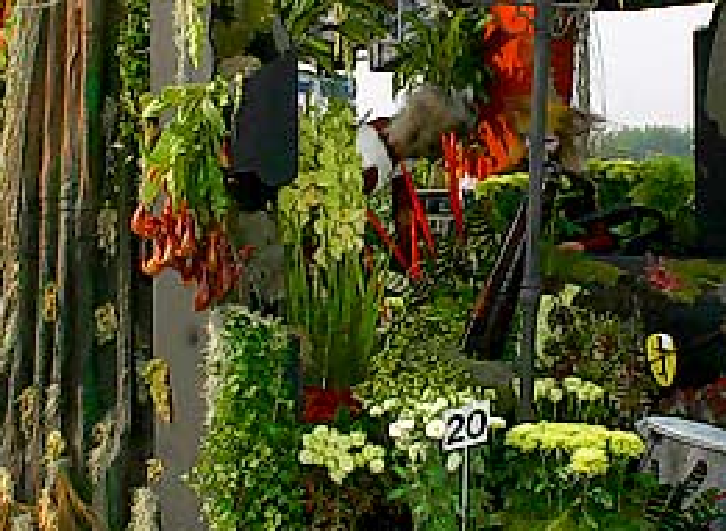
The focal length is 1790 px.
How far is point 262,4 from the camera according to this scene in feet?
20.9

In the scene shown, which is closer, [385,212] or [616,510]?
[616,510]

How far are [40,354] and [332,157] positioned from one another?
1.48 m

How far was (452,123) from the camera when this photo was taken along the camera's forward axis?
8026 millimetres

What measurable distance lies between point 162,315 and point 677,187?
3.46 meters

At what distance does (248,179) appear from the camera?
20.4 ft

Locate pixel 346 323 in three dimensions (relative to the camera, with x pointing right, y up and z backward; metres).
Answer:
(-0.06, -0.21, -6.54)

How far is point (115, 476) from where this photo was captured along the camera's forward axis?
22.3 feet

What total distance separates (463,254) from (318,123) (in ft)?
5.89

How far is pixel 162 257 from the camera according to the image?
6.17 meters

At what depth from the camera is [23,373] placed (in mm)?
7120

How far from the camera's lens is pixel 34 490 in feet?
23.1

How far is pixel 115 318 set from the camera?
6939 millimetres

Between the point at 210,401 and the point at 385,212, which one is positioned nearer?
the point at 210,401

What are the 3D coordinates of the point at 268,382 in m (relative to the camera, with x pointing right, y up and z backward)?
(-0.32, -0.39, -6.06)

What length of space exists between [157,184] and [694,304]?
240 centimetres

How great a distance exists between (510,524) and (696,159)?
2595 mm

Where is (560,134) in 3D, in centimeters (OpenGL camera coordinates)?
(94, 62, -856)

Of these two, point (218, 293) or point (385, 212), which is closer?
point (218, 293)

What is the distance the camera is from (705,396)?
731 cm

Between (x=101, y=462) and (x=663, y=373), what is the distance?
7.33 feet
